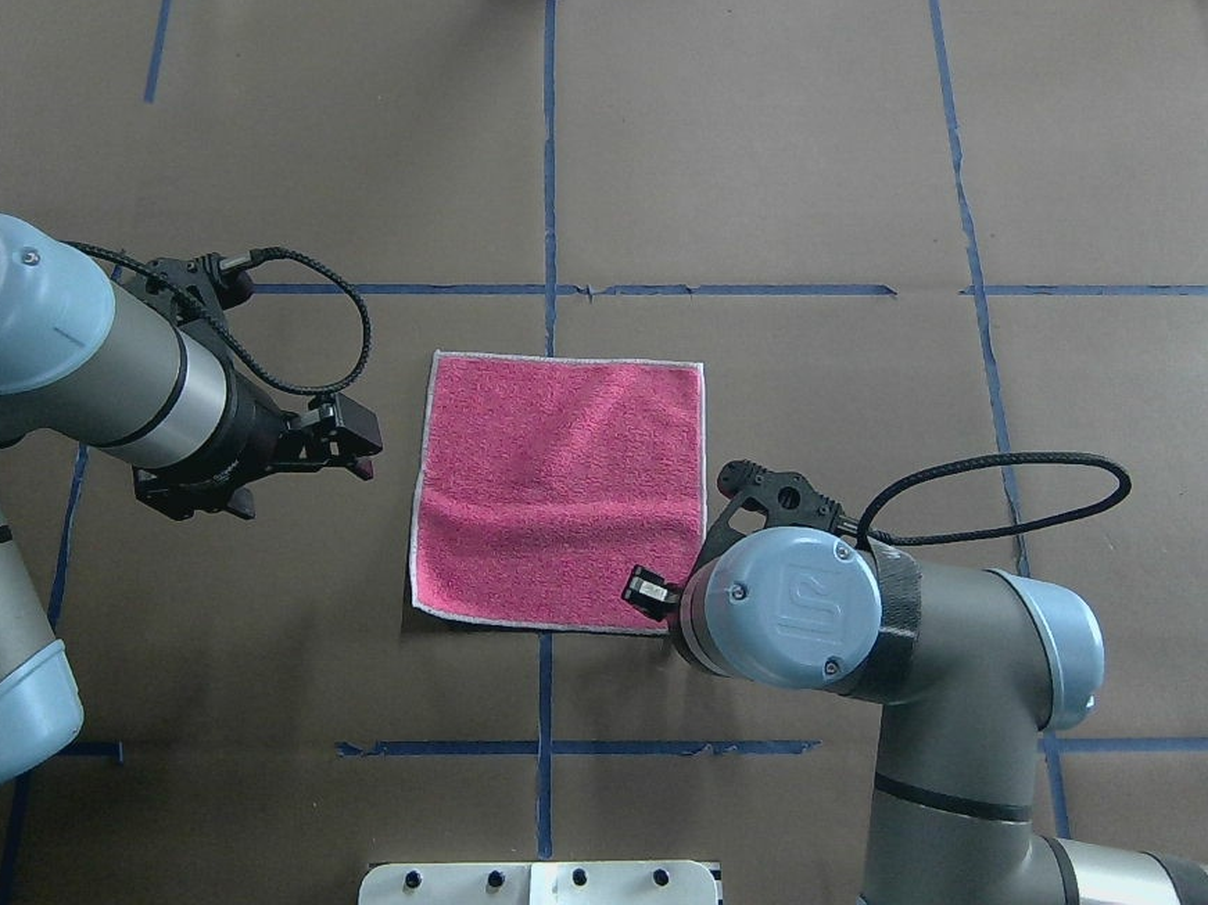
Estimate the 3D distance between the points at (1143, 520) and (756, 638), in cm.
54.7
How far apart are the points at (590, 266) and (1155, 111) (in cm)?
59.7
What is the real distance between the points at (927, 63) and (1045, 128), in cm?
13.3
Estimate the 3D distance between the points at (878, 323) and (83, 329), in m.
0.68
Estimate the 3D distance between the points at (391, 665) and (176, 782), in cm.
18.1
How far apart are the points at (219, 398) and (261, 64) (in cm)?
59.1
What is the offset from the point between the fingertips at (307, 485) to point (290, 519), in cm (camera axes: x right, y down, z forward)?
-4.8, 3.9, 12.6
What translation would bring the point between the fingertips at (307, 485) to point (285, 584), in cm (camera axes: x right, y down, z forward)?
-4.6, 8.9, 10.1
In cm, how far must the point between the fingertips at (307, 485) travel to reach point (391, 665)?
17.8
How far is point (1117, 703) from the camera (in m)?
0.77
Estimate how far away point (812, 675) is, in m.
0.45
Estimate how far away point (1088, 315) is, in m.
0.89
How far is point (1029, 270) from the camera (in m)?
0.90
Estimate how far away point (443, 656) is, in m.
0.78
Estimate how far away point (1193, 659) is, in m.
0.79
